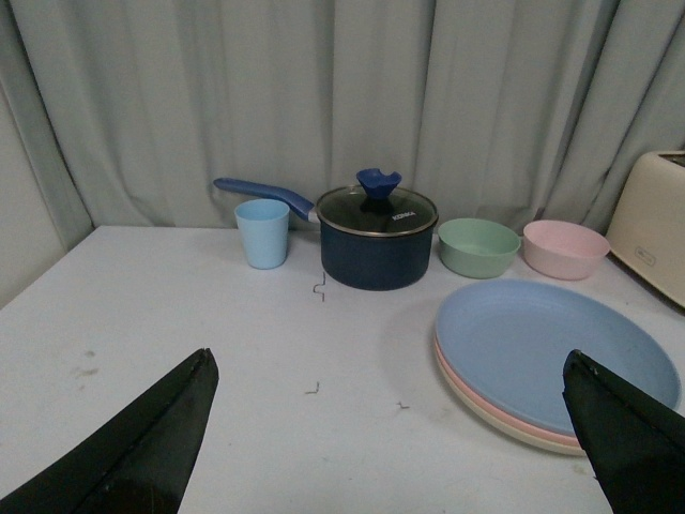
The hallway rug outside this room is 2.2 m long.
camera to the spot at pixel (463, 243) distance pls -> About 68.6 cm.
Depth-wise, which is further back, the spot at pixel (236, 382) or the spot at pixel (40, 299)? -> The spot at pixel (40, 299).
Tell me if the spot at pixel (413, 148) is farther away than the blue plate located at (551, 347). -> Yes.
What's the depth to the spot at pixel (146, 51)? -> About 54.8 cm.
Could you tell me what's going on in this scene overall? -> Some kitchenware is set out on a white, slightly marked tabletop in front of a pale grey curtain. There's a lidded pot with a long handle, a cup, two bowls, a stack of plates and part of a toaster at the right edge. Two dark gripper fingers reach in from the bottom corners.
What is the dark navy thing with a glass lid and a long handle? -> A saucepan
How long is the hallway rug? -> 2.2 m
